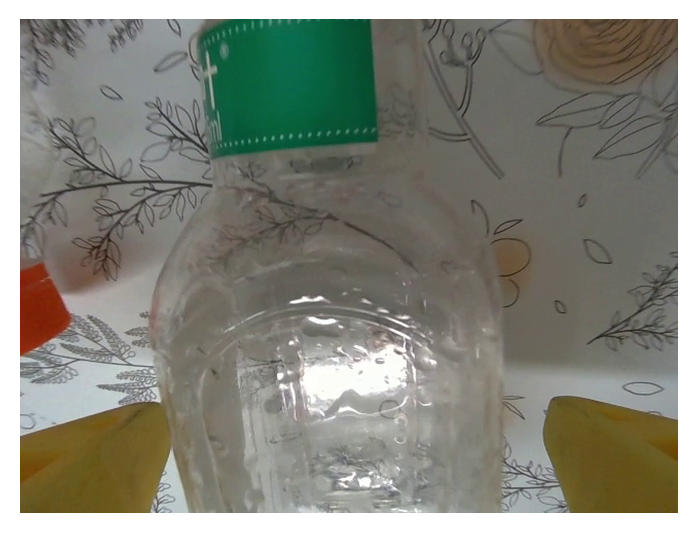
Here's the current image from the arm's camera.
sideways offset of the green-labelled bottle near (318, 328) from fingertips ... Left: 0.009 m.
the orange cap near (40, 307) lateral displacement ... Left: 0.072 m.
